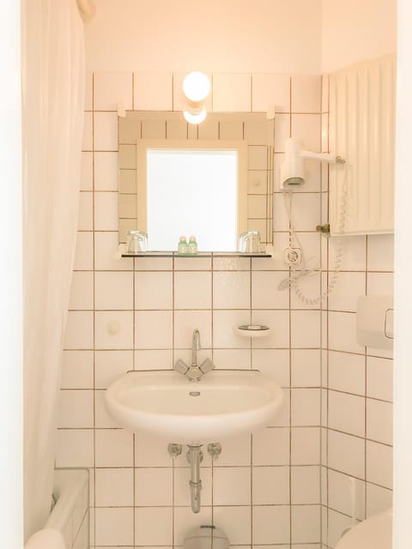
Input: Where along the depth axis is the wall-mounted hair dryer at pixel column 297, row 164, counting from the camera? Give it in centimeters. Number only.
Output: 170.0
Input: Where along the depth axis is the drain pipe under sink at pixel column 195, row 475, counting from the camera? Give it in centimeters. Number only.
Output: 167.0
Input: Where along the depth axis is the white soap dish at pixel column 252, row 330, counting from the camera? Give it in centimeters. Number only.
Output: 173.4
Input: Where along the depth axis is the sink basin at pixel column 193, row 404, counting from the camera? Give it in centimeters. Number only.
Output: 170.6
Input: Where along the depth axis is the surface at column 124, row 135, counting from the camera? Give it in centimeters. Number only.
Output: 177.3
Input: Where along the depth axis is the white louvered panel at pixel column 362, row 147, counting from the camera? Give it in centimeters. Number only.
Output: 164.8
